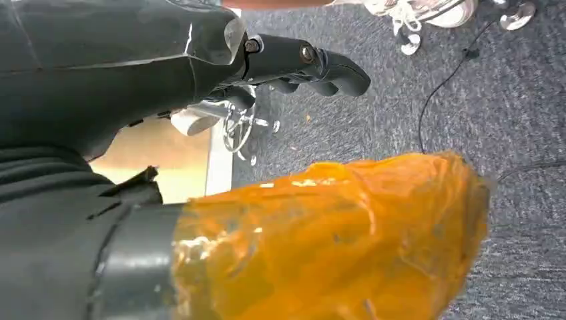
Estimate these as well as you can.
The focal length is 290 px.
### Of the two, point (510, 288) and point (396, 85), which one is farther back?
point (396, 85)

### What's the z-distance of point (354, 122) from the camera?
around 656 mm

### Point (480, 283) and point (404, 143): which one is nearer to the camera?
point (480, 283)

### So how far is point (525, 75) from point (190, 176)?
around 907 mm

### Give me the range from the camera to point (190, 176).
around 983 mm

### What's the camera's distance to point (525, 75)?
around 415 mm

